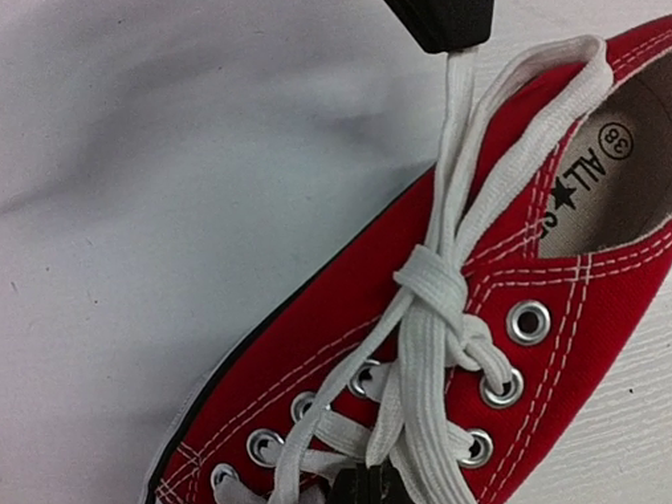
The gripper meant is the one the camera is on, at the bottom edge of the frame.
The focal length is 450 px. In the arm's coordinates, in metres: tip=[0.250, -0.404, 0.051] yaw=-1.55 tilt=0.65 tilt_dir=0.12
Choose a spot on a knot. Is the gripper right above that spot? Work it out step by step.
Knot: pixel (439, 284)
Spot straight below the gripper: (386, 439)
Error right in the image ≈ 0.014 m
Error up in the image ≈ 0.044 m
Image right, in the arm's axes = (cos(yaw), sin(yaw)) = (cos(-1.55), sin(-1.55)) = (0.021, -1.000)
Image up, in the arm's axes = (-sin(yaw), cos(yaw)) = (1.000, 0.021)
Move = error right * image right + error up * image up = 0.014 * (0.021, -1.000) + 0.044 * (1.000, 0.021) = (0.044, -0.013) m
Goal = tip + move = (0.250, -0.404) + (0.044, -0.013) = (0.294, -0.417) m
Length of the move = sqrt(0.044^2 + (-0.013)^2) = 0.046 m
Lined up (within 0.02 m)? 0.046 >= 0.02, so no
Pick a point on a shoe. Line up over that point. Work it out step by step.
Shoe: pixel (518, 264)
Spot straight below the gripper: (386, 439)
Error right in the image ≈ 0.032 m
Error up in the image ≈ 0.048 m
Image right, in the arm's axes = (cos(yaw), sin(yaw)) = (cos(-1.55), sin(-1.55)) = (0.021, -1.000)
Image up, in the arm's axes = (-sin(yaw), cos(yaw)) = (1.000, 0.021)
Move = error right * image right + error up * image up = 0.032 * (0.021, -1.000) + 0.048 * (1.000, 0.021) = (0.049, -0.031) m
Goal = tip + move = (0.250, -0.404) + (0.049, -0.031) = (0.299, -0.435) m
Length of the move = sqrt(0.049^2 + (-0.031)^2) = 0.058 m
Lined up before moving (within 0.02 m)? 0.058 >= 0.02, so no
